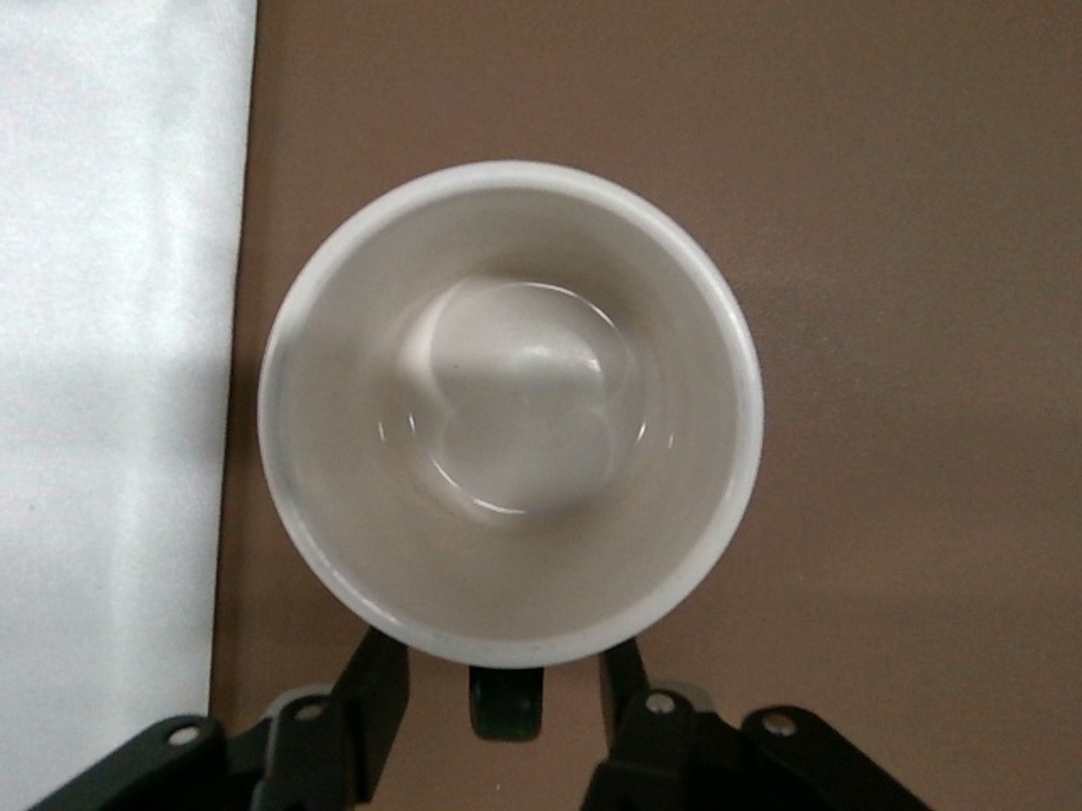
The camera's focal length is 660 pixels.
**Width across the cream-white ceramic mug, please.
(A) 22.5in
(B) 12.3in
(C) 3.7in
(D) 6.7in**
C

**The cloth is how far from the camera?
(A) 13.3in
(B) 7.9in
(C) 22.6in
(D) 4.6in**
B

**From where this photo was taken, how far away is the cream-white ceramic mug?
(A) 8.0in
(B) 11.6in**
A

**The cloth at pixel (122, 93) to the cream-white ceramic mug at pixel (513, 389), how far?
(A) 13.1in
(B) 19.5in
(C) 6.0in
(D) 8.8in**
C

